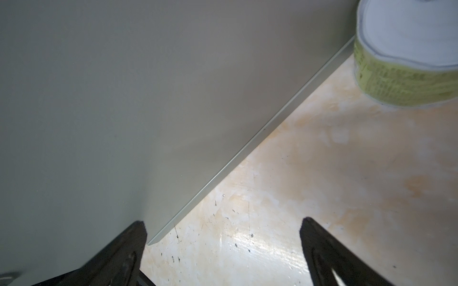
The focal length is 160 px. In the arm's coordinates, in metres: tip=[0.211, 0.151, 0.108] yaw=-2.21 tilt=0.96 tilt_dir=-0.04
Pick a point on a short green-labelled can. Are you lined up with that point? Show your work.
Short green-labelled can: pixel (406, 81)
Going straight down, the gripper lands at: (278, 207)
Error right in the image ≈ 0.100 m
Error up in the image ≈ 0.077 m
Image right, in the arm's axes = (cos(yaw), sin(yaw)) = (cos(-2.21), sin(-2.21)) = (-0.597, -0.803)
Image up, in the arm's axes = (-sin(yaw), cos(yaw)) = (0.803, -0.597)
Move = error right × image right + error up × image up = 0.100 × (-0.597, -0.803) + 0.077 × (0.803, -0.597) = (0.002, -0.126) m
Goal = tip + move = (0.211, 0.151) + (0.002, -0.126) = (0.213, 0.025) m
Distance to move = √(0.002² + (-0.126)²) = 0.126 m
Lined up (within 0.02 m)? 0.126 ≥ 0.02, so no
